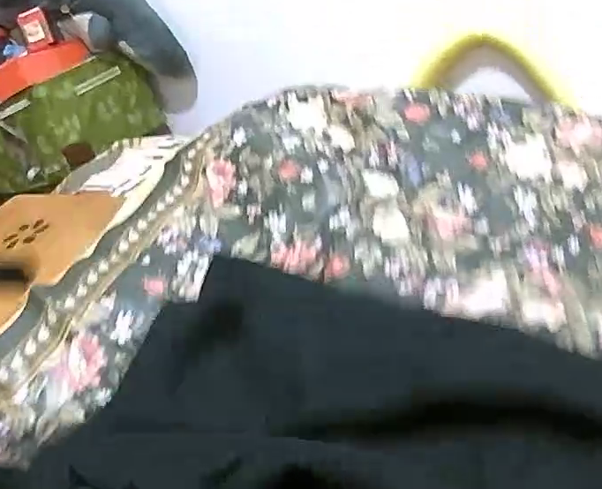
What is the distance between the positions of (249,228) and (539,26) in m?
0.988

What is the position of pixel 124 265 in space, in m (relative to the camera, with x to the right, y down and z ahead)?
(-0.175, 0.018, 0.526)

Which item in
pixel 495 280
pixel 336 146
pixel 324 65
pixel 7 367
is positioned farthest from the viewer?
pixel 324 65

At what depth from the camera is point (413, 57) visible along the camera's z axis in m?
1.320

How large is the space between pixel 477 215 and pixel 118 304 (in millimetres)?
351

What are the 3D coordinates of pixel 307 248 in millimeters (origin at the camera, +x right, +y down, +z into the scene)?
(6, 3, 499)

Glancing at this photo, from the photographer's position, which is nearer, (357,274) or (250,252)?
(357,274)

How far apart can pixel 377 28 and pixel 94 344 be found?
114.7cm

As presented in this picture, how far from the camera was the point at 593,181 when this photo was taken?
1.580ft

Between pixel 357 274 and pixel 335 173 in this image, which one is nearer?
pixel 357 274

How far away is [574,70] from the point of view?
3.737ft

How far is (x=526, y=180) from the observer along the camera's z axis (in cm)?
52.6

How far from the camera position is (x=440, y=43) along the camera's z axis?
126.4 centimetres

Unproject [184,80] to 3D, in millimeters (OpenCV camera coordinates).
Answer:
(-338, -528, 1650)

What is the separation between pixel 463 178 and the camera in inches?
21.67

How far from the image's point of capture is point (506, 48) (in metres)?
1.195

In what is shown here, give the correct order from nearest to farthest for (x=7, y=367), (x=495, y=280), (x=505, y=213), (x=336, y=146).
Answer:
1. (x=495, y=280)
2. (x=7, y=367)
3. (x=505, y=213)
4. (x=336, y=146)

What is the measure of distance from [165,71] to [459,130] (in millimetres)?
1222

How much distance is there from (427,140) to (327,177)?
0.126m

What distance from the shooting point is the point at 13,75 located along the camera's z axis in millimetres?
1281

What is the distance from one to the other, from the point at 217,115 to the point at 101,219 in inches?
39.88

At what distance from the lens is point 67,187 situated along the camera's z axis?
966 mm

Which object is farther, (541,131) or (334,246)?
(541,131)
